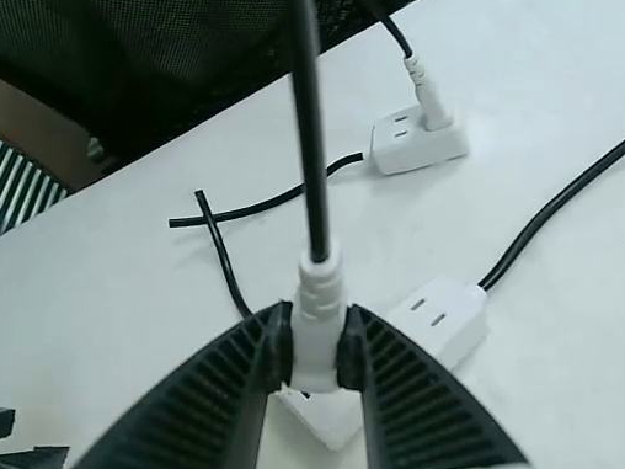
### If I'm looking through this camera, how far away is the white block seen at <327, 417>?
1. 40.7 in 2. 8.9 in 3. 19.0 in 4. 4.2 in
2.

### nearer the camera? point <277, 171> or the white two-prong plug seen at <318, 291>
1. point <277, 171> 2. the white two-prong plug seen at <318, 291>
2.

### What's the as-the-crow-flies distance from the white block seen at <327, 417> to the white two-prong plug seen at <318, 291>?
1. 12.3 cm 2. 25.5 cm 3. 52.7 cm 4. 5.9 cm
1.

